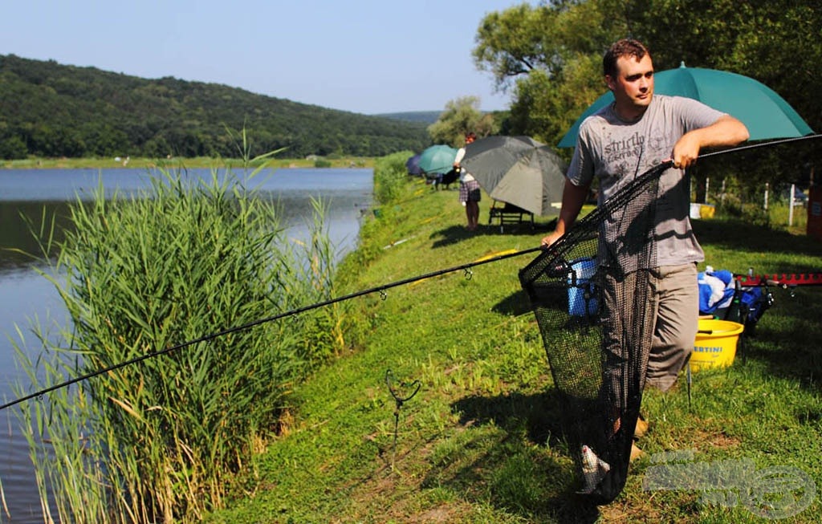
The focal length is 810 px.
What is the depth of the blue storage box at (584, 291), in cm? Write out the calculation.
Opposite edges: (580, 258), (583, 317)
Physical span: about 28.5 cm
Span in pixels = sqrt((583 - 580)^2 + (317 - 258)^2) = 59 px
Depth = focal length * physical span / span in pixels = 810 * 28.5 / 59 = 391.3 cm
